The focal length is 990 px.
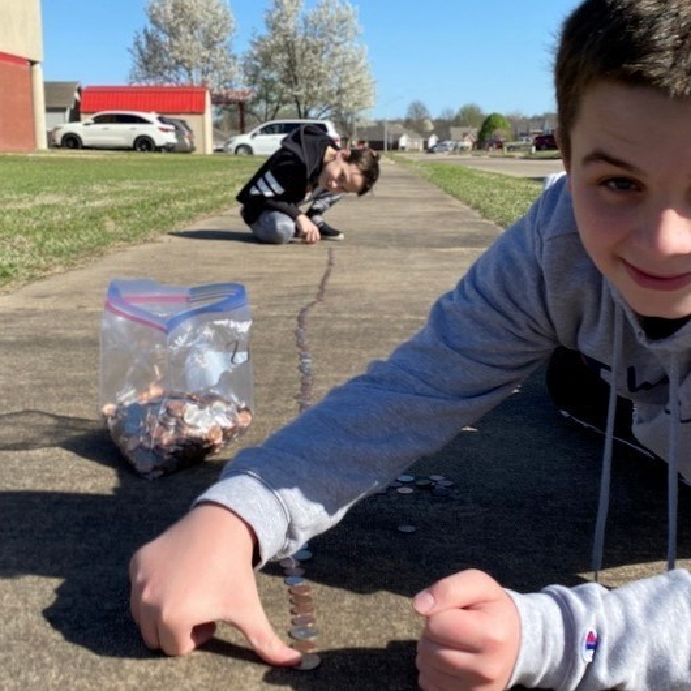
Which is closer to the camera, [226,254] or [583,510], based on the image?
[583,510]

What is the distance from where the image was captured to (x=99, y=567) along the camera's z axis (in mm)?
1712

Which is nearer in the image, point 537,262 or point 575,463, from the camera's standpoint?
point 537,262

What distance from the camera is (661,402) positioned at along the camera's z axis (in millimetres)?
1749

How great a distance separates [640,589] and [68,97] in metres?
57.4

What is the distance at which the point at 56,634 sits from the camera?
1.50m

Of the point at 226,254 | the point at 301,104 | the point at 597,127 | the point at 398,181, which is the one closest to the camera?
the point at 597,127

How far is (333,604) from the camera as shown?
1604 mm

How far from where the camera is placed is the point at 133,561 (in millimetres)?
1486

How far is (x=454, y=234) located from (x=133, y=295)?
17.5 ft

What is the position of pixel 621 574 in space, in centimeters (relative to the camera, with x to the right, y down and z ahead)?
(48, 40, 172)

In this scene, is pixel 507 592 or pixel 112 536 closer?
pixel 507 592

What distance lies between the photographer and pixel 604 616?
4.31 ft

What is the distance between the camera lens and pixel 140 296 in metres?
2.44

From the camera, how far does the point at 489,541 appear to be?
1.84m

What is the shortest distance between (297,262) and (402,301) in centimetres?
152

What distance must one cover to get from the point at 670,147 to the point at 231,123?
74.9 metres

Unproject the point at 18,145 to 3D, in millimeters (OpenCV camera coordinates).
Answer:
(-10812, -6634, 32972)

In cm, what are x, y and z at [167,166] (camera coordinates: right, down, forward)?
(-409, -413, 2280)

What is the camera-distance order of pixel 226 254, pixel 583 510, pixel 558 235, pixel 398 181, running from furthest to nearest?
pixel 398 181 > pixel 226 254 > pixel 583 510 > pixel 558 235

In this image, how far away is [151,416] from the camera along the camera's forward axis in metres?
2.22

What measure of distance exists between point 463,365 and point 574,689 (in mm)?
599

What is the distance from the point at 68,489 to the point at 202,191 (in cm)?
1095
